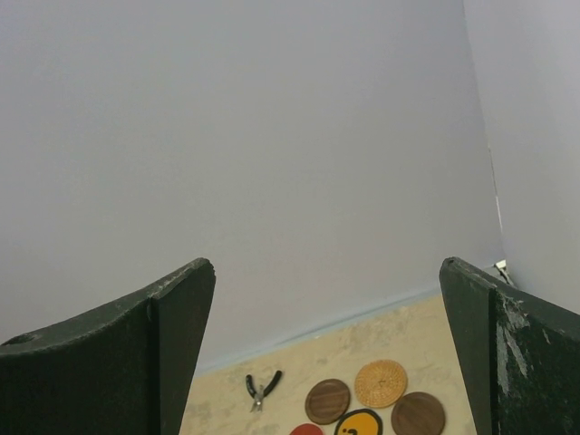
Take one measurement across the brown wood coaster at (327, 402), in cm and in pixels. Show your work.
True size ≈ 8.7 cm
Edge pixels: (305, 401), (349, 401)
Size in pixels = 349 − 305 = 44 px
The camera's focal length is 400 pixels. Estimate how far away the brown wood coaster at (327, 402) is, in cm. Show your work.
Depth = focal length × true size ÷ size in pixels = 400 × 8.7 ÷ 44 = 79.1 cm
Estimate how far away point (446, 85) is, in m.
0.67
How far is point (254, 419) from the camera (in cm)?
77.0
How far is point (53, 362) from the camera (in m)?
0.06
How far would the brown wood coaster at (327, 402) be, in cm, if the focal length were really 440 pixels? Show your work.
Depth = focal length × true size ÷ size in pixels = 440 × 8.7 ÷ 44 = 87.0 cm
